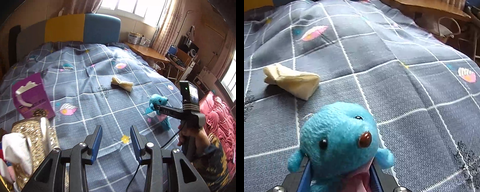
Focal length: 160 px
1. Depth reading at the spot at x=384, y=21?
The camera is 477 millimetres from the spot at x=384, y=21.
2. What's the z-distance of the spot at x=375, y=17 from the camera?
I'd say 479 millimetres.
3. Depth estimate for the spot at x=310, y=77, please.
That's 231 millimetres.
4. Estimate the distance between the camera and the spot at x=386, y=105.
232 millimetres.
